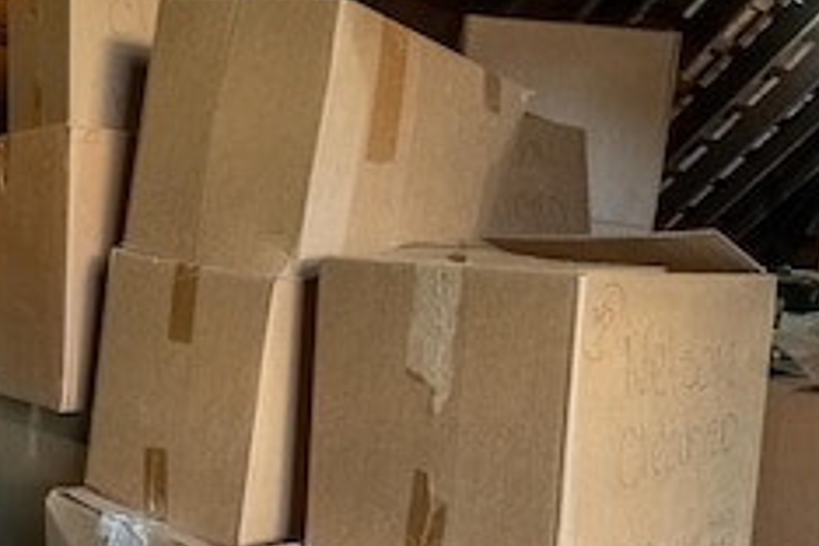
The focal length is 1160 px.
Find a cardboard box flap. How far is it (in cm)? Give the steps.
Position in the image: (638, 250)
Edges: (491, 243), (761, 264)
Size in pixels = √((761 − 491)² + (264 − 243)²) = 271 px
True size ≈ 34.7 cm
Depth = focal length × true size ÷ size in pixels = 1160 × 34.7 ÷ 271 = 148.5 cm
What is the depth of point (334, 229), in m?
1.643
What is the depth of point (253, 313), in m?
1.628
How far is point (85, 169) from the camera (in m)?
1.960
